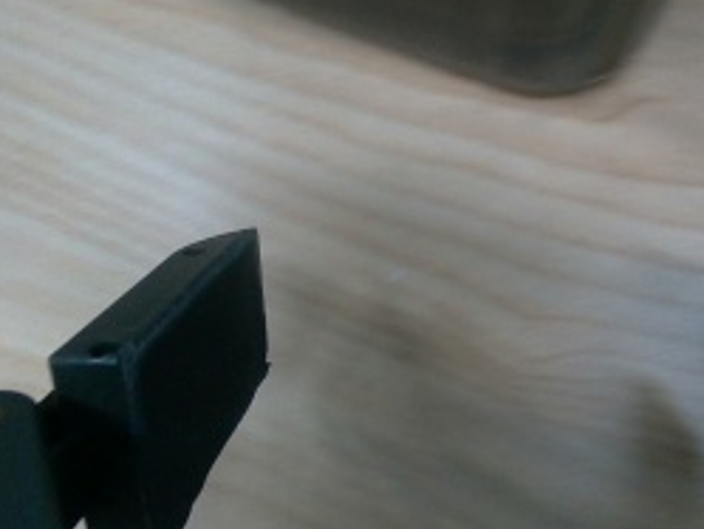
In this picture, how far from the camera is the spot at (292, 448)?
Answer: 115 mm.
Along the viewing direction, how far away is the spot at (499, 383)?
Answer: 115 mm.
i need the depth for the spot at (515, 188)
Answer: 134 mm.
I wonder if the spot at (530, 309) is further away from the camera than the spot at (77, 397). Reply YES or NO.
Answer: YES.
How far is the spot at (499, 383) to the spot at (320, 49)?
Answer: 98 mm.
Which of these two is further from the camera: the spot at (320, 49), the spot at (374, 360)?
Answer: The spot at (320, 49).
